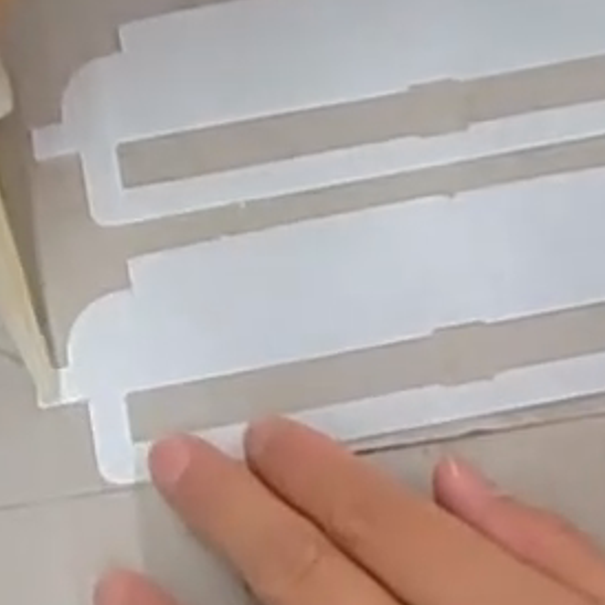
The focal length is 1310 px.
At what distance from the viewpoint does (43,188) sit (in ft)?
1.008

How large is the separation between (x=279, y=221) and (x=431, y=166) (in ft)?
0.124

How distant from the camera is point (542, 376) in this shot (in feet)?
0.945

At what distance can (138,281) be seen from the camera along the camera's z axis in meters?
0.301

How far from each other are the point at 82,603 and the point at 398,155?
0.124 metres

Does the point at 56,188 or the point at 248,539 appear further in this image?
the point at 56,188

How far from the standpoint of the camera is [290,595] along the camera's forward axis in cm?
24.5

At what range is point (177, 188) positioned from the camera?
30.5 centimetres

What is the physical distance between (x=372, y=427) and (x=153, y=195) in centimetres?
7.4

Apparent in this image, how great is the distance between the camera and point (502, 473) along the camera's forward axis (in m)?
0.284

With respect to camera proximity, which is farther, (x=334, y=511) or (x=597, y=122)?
(x=597, y=122)

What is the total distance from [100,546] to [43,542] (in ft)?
0.041

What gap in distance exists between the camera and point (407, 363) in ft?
0.954

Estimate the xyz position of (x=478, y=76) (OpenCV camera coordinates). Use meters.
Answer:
(0.042, -0.053, 0.312)

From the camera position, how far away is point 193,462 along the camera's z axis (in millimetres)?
276

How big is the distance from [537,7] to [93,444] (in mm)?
148

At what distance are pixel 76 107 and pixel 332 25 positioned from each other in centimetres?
6.4

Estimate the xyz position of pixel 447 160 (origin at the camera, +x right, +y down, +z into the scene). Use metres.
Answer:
(0.034, -0.033, 0.305)

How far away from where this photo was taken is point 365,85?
312 mm

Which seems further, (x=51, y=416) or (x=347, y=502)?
(x=51, y=416)

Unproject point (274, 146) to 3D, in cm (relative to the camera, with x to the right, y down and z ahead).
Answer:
(-0.6, -3.6, 30.8)
